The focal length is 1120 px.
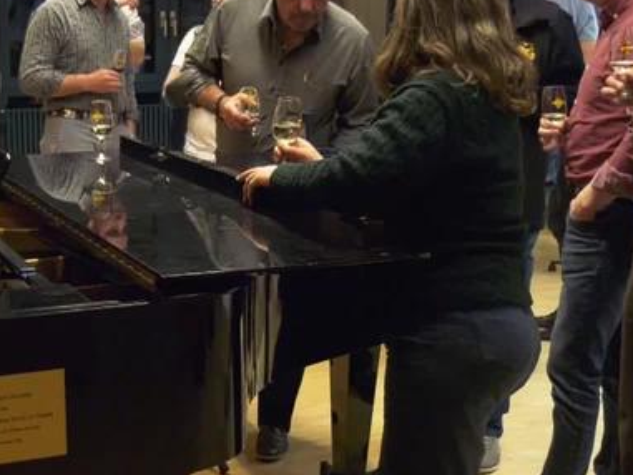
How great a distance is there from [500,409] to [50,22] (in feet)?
7.17

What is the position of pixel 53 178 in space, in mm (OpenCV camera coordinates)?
(-637, -144, 2676)

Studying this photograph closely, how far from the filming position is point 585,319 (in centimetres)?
309

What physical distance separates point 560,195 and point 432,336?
7.28ft

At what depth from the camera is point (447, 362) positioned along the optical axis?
215cm

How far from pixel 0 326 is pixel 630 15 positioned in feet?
6.79

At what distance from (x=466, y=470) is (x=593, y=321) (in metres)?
1.02

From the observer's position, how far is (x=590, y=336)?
3.11 metres

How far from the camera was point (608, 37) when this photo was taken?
3090 millimetres

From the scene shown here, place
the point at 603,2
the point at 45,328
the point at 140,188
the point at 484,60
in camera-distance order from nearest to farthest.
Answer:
1. the point at 45,328
2. the point at 484,60
3. the point at 140,188
4. the point at 603,2

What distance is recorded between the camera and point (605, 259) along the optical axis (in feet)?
9.90

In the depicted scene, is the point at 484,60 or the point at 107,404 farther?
the point at 484,60

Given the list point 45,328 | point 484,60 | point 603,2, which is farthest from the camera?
point 603,2

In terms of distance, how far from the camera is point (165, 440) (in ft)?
5.79

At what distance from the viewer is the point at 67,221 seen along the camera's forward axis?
7.26 ft

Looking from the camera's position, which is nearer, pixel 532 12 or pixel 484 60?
pixel 484 60

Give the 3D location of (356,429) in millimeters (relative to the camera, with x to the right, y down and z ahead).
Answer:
(108, 540, 3180)

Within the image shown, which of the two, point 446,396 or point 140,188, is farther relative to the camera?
point 140,188

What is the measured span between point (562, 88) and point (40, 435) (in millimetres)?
2072

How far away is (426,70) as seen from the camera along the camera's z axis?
2.12 metres

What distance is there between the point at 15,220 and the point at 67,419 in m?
0.98

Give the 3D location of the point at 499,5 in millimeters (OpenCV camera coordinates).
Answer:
(336, -432, 2168)

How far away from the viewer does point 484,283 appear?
7.11ft
